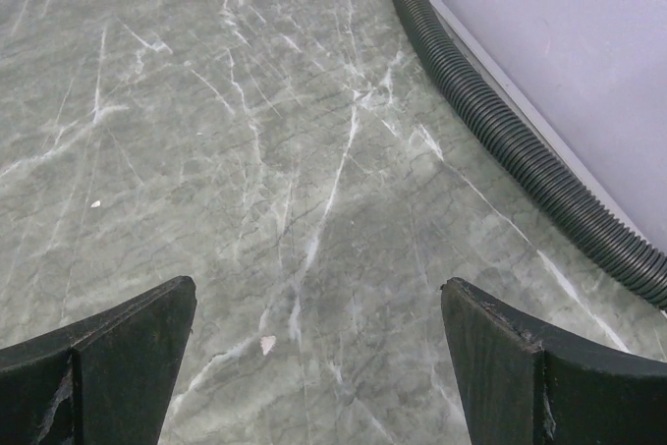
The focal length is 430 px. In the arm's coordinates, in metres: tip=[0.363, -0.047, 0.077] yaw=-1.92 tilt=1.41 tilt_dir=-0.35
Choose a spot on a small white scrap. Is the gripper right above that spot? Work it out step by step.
Small white scrap: at (267, 341)
Going straight down, the gripper lands at: (325, 346)
Gap right in the image: about -0.029 m
Gap up in the image: about 0.002 m
Image right, in the arm's axes = (cos(yaw), sin(yaw)) = (cos(-1.92), sin(-1.92)) = (-0.342, -0.940)
Image up, in the arm's axes = (-sin(yaw), cos(yaw)) = (0.940, -0.342)
Move = gap right * image right + gap up * image up = -0.029 * (-0.342, -0.940) + 0.002 * (0.940, -0.342) = (0.012, 0.027) m
Target = tip + move = (0.363, -0.047) + (0.012, 0.027) = (0.375, -0.020) m
Distance to move = sqrt(0.012^2 + 0.027^2) = 0.030 m
Lined up (within 0.02 m)? 0.030 >= 0.02, so no
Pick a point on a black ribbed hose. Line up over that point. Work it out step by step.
Black ribbed hose: at (658, 279)
Going straight down, the gripper lands at: (325, 346)
Gap right in the image: about 0.166 m
Gap up in the image: about 0.029 m
Image right, in the arm's axes = (cos(yaw), sin(yaw)) = (cos(-1.92), sin(-1.92)) = (-0.342, -0.940)
Image up, in the arm's axes = (-sin(yaw), cos(yaw)) = (0.940, -0.342)
Move = gap right * image right + gap up * image up = 0.166 * (-0.342, -0.940) + 0.029 * (0.940, -0.342) = (-0.030, -0.166) m
Target = tip + move = (0.363, -0.047) + (-0.030, -0.166) = (0.333, -0.213) m
Distance to move = sqrt((-0.030)^2 + (-0.166)^2) = 0.169 m
Lined up before the move (within 0.02 m)? 0.169 >= 0.02, so no
